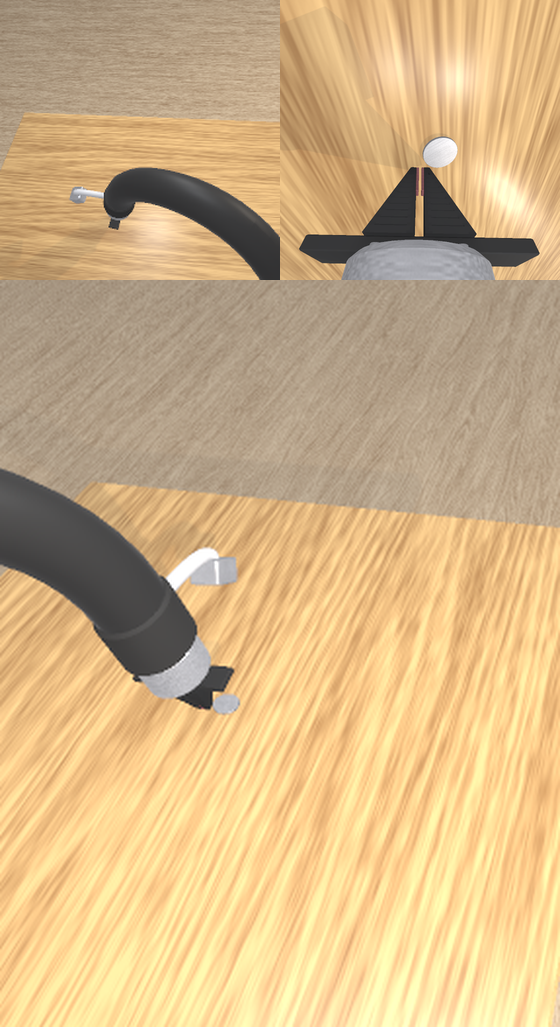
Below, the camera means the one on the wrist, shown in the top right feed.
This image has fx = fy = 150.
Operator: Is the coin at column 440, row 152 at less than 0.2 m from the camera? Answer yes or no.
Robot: yes
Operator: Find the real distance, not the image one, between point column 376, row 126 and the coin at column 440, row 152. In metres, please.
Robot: about 0.046 m
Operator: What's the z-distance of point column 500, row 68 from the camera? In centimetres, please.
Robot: about 8.8 cm
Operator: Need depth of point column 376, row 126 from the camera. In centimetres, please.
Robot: about 9.1 cm
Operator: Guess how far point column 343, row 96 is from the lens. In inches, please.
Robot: about 3.2 in
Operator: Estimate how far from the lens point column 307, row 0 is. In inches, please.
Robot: about 2.4 in
